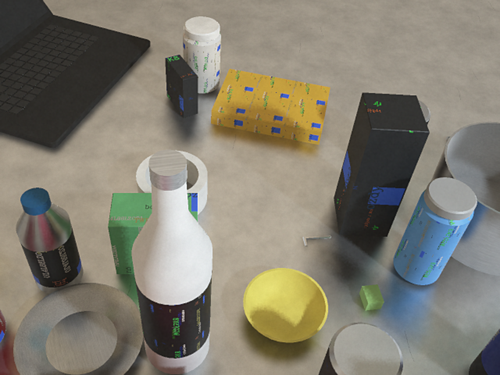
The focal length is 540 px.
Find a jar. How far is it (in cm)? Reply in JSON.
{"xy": [203, 51], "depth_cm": 91.8}
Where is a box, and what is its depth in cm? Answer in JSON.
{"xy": [181, 85], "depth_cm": 89.3}
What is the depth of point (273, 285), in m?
0.702
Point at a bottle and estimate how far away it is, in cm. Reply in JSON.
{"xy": [173, 272], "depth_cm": 48.3}
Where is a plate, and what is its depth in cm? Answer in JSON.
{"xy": [80, 333], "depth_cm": 64.4}
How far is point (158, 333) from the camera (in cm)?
55.8
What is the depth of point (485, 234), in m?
0.707
